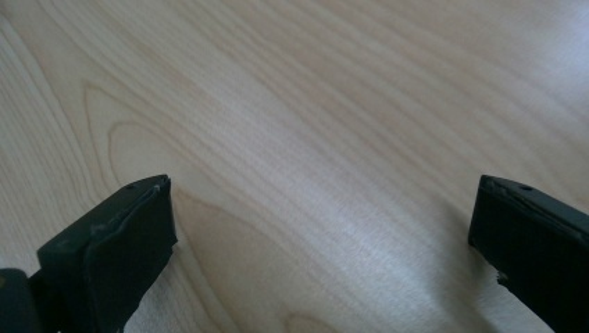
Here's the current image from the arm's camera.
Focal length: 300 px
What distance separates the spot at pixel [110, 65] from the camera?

13.8 centimetres.

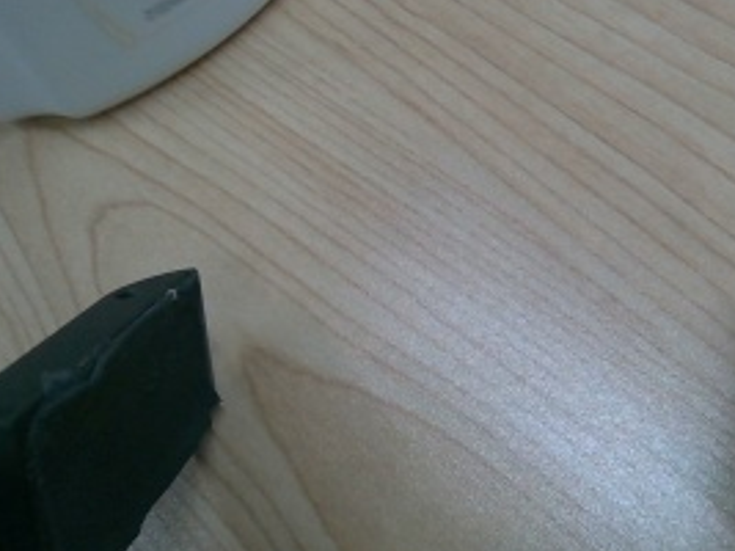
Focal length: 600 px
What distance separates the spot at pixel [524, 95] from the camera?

12.0 centimetres.

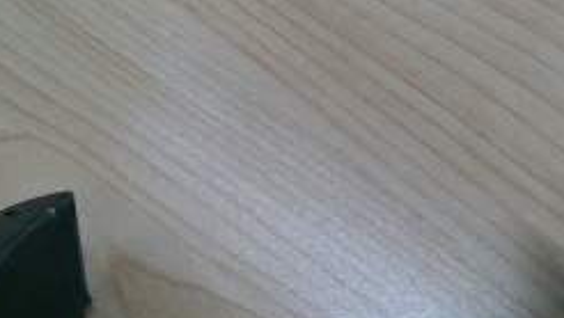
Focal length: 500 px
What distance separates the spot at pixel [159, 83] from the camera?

12.1 centimetres.

